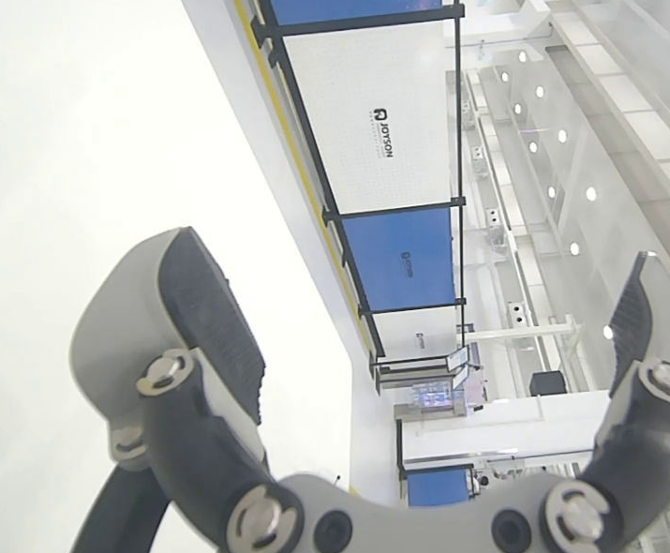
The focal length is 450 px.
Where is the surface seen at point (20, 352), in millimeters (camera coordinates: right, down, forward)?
(-156, 36, 258)

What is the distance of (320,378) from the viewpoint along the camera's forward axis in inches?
30.22

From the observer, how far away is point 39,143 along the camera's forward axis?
0.894ft

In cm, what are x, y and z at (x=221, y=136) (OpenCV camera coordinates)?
(-12.1, -15.6, 48.5)

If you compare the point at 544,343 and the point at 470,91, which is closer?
the point at 544,343

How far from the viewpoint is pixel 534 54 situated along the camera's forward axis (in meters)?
5.674

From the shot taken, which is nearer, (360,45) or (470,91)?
(360,45)

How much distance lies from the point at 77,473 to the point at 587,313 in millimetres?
6492

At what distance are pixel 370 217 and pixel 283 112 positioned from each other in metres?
0.930

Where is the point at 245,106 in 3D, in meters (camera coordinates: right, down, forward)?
(-0.415, -0.810, 2.047)

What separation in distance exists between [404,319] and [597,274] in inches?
136.32

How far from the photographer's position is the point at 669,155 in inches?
154.29

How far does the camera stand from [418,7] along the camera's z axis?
193.5 cm

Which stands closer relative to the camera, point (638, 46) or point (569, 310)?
point (638, 46)

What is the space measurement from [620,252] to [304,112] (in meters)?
4.625

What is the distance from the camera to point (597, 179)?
512.3 cm

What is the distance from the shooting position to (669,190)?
12.580 ft

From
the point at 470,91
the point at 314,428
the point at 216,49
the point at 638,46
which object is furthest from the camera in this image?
the point at 470,91

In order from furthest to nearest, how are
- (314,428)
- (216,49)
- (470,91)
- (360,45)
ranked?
1. (470,91)
2. (360,45)
3. (216,49)
4. (314,428)

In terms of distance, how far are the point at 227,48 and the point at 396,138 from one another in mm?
1014

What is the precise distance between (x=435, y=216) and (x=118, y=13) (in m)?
2.673

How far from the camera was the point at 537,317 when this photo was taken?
605.9 centimetres

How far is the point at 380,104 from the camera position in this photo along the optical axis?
2310 millimetres
